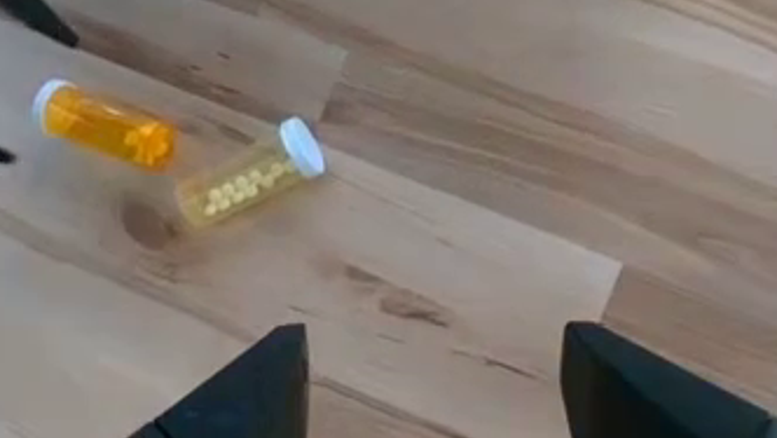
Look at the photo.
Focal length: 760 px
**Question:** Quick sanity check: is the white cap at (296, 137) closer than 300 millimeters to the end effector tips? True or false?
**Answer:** True.

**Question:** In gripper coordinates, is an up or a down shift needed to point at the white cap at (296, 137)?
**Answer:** Down.

